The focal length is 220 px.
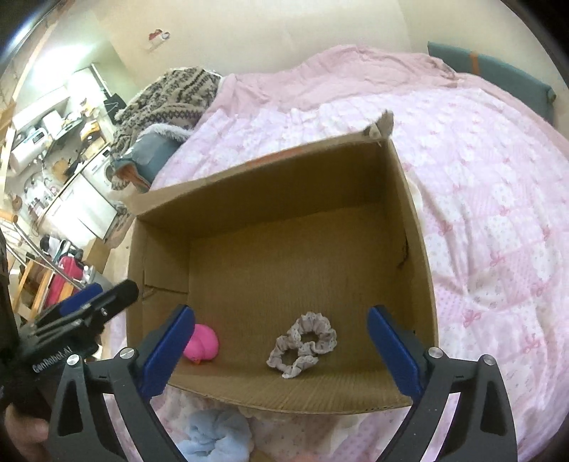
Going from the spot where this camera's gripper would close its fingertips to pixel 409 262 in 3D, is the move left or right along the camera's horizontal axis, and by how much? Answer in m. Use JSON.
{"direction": "right", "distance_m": 0.098}

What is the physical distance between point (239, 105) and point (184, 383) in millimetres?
967

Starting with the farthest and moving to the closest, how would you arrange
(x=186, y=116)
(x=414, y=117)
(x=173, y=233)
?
(x=186, y=116) → (x=414, y=117) → (x=173, y=233)

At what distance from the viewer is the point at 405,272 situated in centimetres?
16.8

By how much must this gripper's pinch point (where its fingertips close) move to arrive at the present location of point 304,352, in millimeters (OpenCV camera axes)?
(20, 67, 67)

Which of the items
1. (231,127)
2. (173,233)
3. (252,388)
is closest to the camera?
(252,388)

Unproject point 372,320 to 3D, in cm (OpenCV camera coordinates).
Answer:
(4.6, 3.8, 10.1)

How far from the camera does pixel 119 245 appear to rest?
1.728m

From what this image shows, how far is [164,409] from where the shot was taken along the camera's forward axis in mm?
204

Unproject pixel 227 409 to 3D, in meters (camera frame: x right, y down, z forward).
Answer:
(-0.062, 0.185, 0.192)

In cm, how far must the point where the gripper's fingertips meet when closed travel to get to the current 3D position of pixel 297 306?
10.6

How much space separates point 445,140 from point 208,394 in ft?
1.863

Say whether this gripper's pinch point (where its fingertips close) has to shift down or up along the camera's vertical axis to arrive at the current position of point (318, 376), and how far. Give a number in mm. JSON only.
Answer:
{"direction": "down", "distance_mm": 87}

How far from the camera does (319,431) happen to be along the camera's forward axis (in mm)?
152

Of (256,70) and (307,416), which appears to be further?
(256,70)

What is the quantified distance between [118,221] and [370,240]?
9.424ft

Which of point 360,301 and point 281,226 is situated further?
point 281,226

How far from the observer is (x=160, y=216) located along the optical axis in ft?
0.757

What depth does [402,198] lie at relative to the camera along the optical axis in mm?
134

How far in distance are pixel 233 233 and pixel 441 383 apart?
0.908 feet

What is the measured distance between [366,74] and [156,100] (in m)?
1.001

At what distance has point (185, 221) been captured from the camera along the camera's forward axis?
0.252 m

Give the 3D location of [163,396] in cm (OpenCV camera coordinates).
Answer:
(-16.5, 20.8, 21.6)

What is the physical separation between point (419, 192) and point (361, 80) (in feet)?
3.065

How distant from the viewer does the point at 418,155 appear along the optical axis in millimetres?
328

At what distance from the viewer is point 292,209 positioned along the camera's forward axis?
0.241 metres
